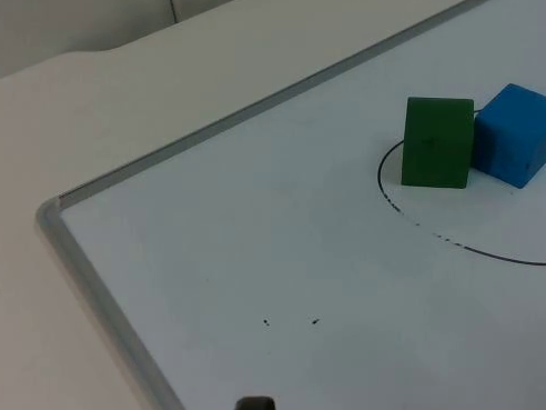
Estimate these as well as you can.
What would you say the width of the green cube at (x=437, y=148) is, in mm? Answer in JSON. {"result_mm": 49}
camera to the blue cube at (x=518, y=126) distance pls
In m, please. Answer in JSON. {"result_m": 0.497}
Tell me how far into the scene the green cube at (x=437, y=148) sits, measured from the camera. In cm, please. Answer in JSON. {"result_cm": 50.6}
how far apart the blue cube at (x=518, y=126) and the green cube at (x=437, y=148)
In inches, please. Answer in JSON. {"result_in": 2.3}
